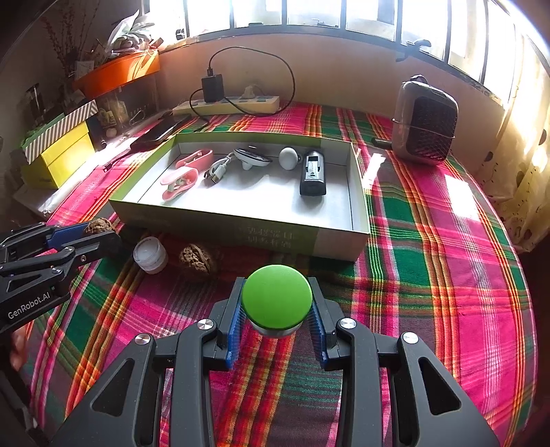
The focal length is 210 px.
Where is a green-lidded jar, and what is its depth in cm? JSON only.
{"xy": [275, 295], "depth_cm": 9.5}
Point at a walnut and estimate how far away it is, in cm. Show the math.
Pixel: (197, 263)
Edges: (191, 243), (203, 280)
Span in pixels = sqrt((203 - 191)^2 + (280 - 243)^2) = 39 px
True span: about 2.8 cm
Depth = focal length * true span / span in pixels = 210 * 2.8 / 39 = 15.1 cm
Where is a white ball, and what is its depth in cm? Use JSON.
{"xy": [287, 157], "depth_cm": 23.0}
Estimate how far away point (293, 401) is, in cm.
9.6
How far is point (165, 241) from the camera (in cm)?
17.7
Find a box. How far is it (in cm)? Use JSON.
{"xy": [256, 207], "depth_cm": 20.4}
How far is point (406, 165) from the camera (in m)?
0.271
